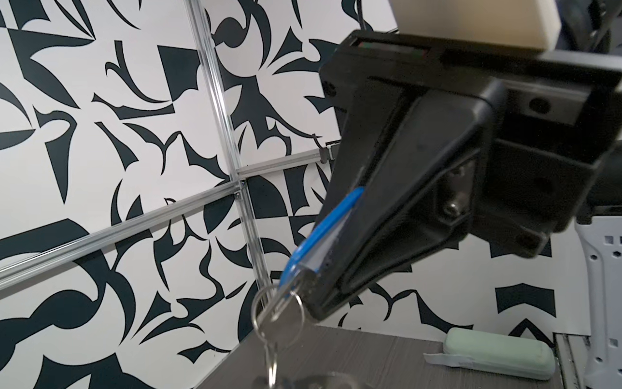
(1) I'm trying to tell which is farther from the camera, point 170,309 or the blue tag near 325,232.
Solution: point 170,309
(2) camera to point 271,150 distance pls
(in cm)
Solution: 93.6 cm
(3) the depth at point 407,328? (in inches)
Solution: 34.2 in
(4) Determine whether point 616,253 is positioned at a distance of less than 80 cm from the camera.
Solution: yes
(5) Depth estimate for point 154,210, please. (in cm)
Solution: 75.4 cm
